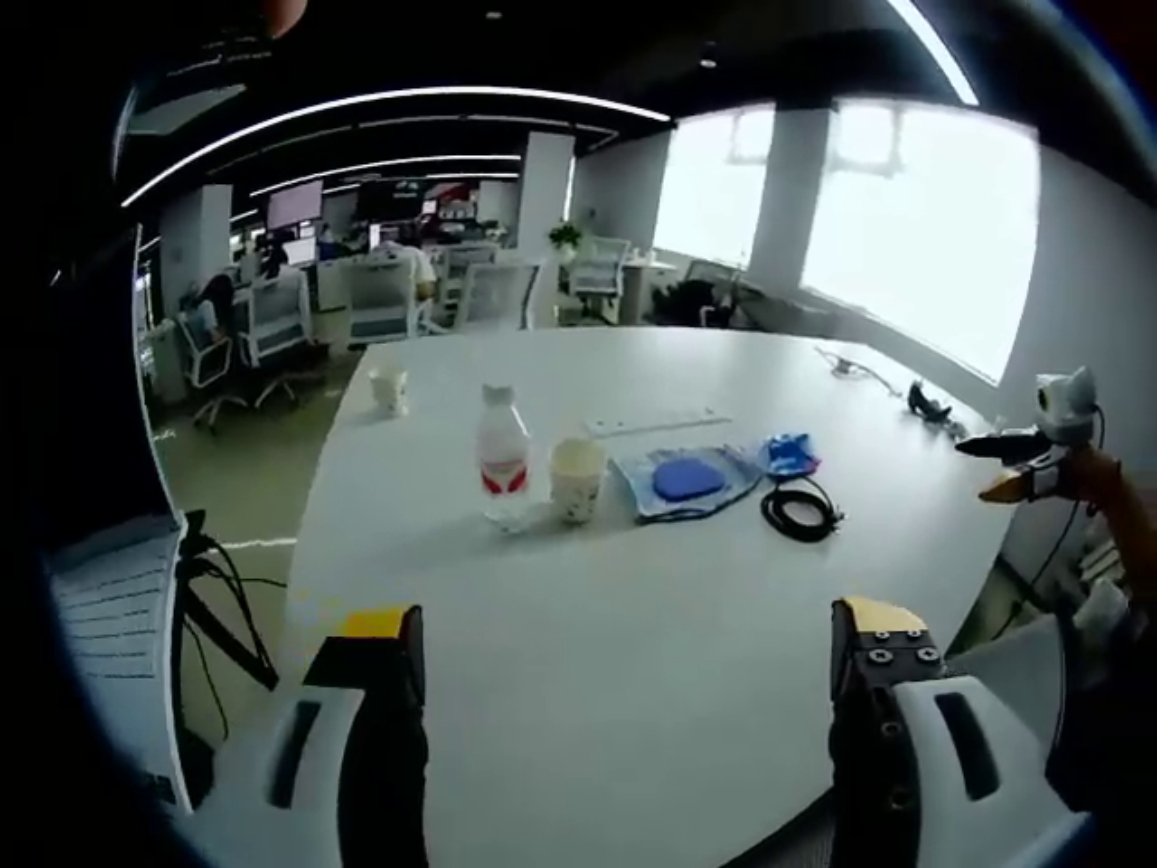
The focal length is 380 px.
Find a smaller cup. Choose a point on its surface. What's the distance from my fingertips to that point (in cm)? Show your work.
Where the fingertips would meet: at (608, 593), depth: about 12.4 cm
Smaller cup: at (575, 460), depth: about 44.4 cm
Forward = object depth - fingertip depth = 44.4 - 12.4 = 32.0 cm
Right of the fingertips: about -4.4 cm
Down from the fingertips: about -3.4 cm
Straight-line distance = sqrt(forward^2 + right^2 + down^2) = sqrt(32.0^2 + (-4.4)^2 + (-3.4)^2) = 32.5 cm
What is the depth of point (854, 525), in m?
0.490
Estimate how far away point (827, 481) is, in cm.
58.3
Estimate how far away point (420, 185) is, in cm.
232.5
